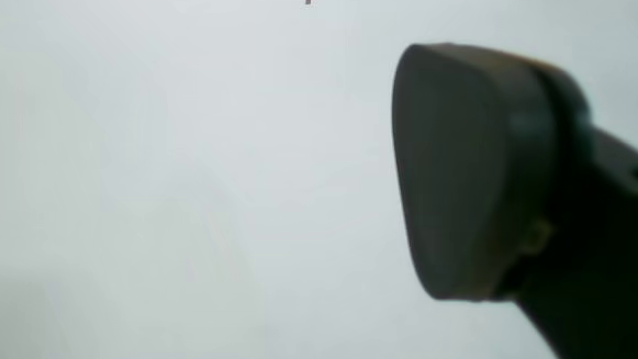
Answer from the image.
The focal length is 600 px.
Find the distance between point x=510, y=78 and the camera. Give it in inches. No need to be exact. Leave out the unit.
3
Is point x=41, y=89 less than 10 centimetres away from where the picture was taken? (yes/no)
No.
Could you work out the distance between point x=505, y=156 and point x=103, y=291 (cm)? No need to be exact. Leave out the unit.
17
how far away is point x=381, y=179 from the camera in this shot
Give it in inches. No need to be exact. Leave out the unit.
9
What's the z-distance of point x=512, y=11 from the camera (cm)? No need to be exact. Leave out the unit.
25
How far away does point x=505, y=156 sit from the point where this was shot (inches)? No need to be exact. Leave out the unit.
3
